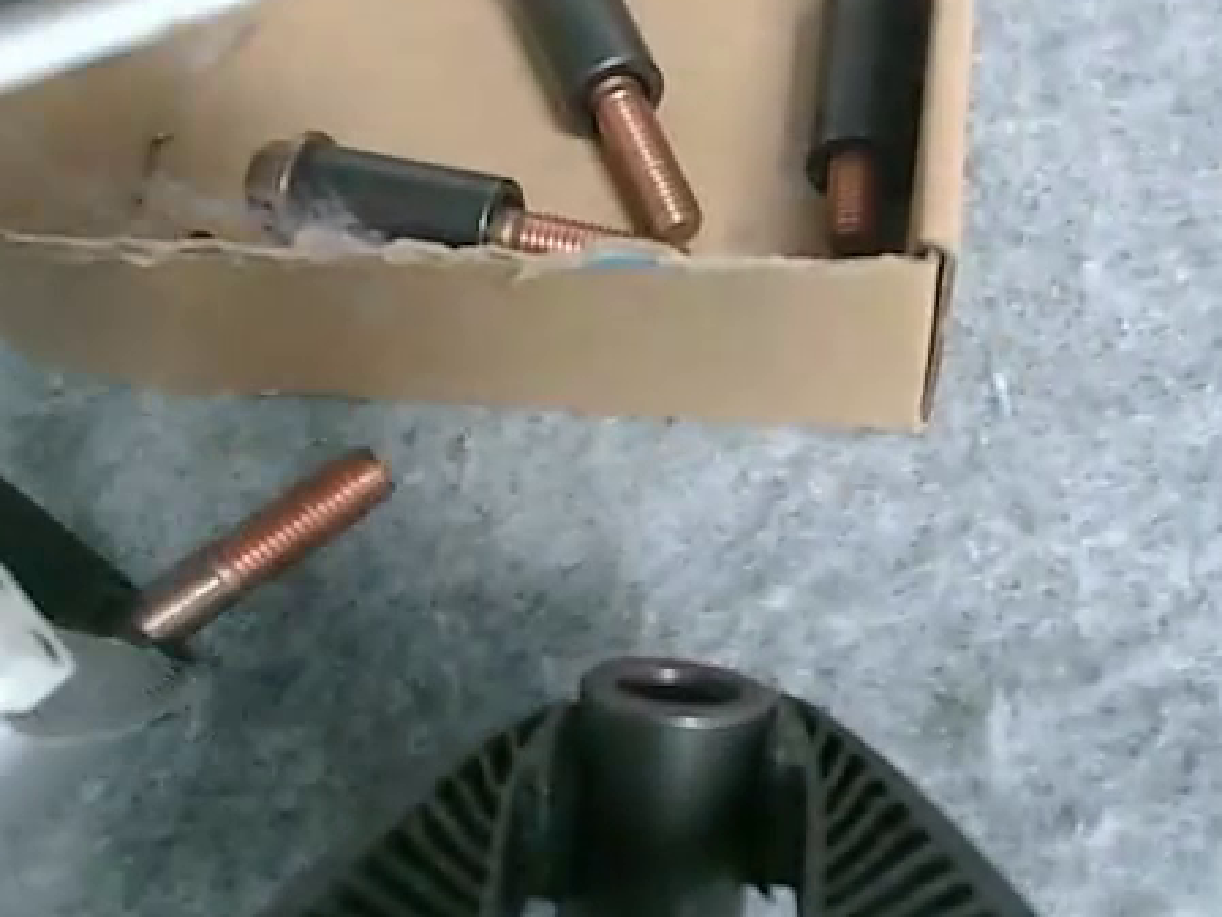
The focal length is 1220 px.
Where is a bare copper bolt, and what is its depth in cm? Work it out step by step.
Position in the image: (336, 496)
Opposite edges: (136, 632), (382, 466)
Size in pixels = √((382 − 136)² + (632 − 466)²) = 297 px
Physical size ≈ 4.4 cm
Depth = focal length × physical size ÷ size in pixels = 1220 × 4.4 ÷ 297 = 18.1 cm
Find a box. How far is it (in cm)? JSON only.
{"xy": [53, 202], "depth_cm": 19.6}
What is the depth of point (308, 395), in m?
0.211
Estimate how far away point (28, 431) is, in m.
0.214
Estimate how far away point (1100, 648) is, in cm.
17.9
